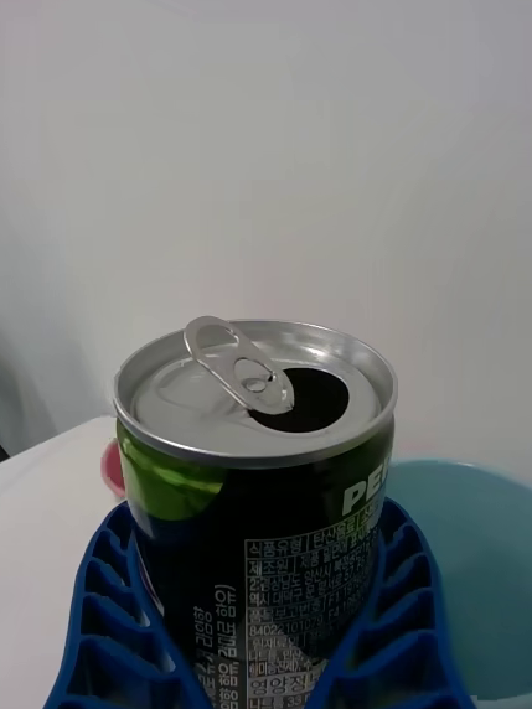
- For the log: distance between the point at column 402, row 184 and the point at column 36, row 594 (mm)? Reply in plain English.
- 600 mm
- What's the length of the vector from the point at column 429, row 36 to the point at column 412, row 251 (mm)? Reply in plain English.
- Straight line: 141 mm.
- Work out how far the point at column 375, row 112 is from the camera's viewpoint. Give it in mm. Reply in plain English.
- Roughly 350 mm.
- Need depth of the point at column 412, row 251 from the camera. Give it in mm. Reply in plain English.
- 369 mm.
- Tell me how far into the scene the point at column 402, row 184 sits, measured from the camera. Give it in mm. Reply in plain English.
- Roughly 355 mm.
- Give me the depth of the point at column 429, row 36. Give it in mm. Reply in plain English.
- Around 307 mm.
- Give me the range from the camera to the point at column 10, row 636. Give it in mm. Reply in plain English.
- 529 mm from the camera.
